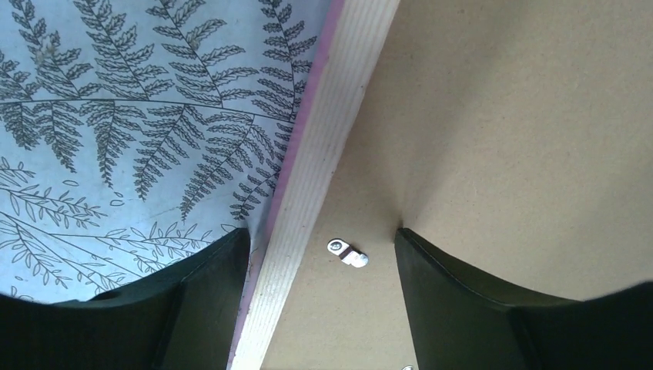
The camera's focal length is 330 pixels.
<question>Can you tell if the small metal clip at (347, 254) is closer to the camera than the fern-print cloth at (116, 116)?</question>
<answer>no</answer>
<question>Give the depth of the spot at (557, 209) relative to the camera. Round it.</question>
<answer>15 cm.</answer>
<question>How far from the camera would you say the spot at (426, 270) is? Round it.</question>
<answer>Close to 10 cm.</answer>
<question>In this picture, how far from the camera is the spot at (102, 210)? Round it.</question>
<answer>Around 13 cm.</answer>
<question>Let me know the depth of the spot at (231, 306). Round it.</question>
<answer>12 cm.</answer>
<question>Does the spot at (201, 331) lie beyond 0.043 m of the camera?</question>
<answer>yes</answer>
